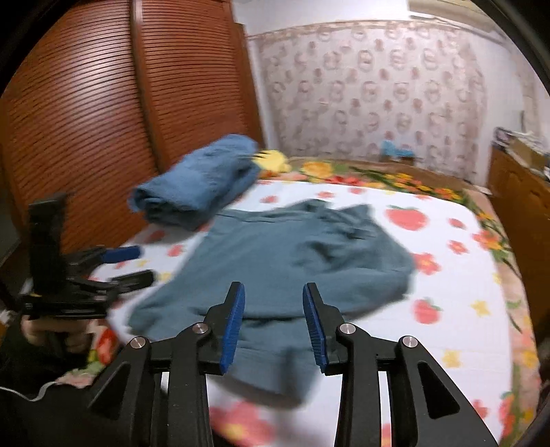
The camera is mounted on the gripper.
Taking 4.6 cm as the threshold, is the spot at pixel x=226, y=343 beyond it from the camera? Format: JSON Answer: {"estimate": true}
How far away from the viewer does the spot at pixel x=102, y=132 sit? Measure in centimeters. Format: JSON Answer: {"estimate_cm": 58.5}
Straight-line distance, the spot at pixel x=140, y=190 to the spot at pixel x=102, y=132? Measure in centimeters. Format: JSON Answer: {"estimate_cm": 53.3}
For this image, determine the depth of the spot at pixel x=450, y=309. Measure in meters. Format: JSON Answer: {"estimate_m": 0.179}
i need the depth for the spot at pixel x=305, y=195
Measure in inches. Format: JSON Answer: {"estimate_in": 18.3}
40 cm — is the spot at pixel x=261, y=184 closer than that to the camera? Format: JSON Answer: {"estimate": false}
